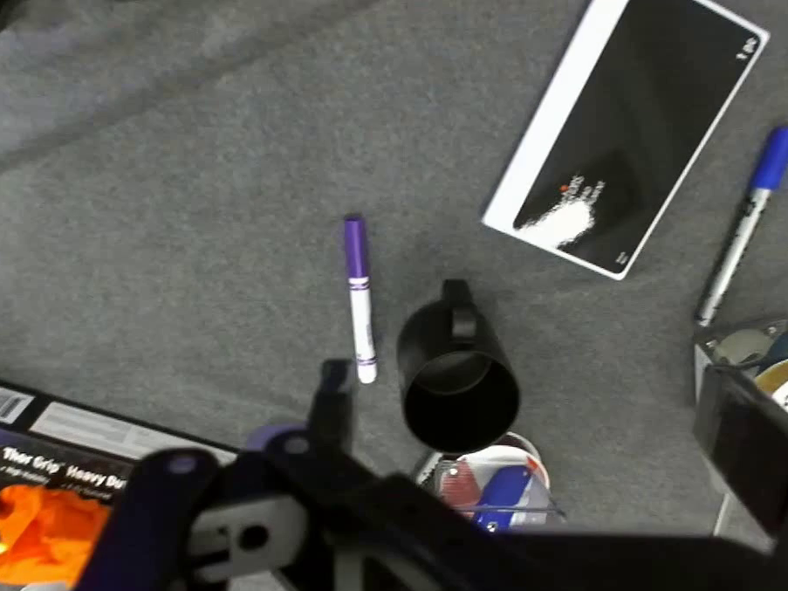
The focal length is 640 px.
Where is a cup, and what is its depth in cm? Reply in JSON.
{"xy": [442, 349], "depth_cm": 44.1}
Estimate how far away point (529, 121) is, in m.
0.473
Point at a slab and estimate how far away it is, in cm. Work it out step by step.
Location: (637, 131)
Opposite edges: (547, 87), (694, 161)
Size in the image = √((694 - 547)² + (161 - 87)²) = 165 px
Physical size ≈ 12.4 cm
Depth = focal length × physical size / size in the image = 640 × 12.4 / 165 = 48.1 cm
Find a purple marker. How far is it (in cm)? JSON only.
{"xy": [359, 297], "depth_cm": 51.0}
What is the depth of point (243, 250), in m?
0.501
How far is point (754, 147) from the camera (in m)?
0.488
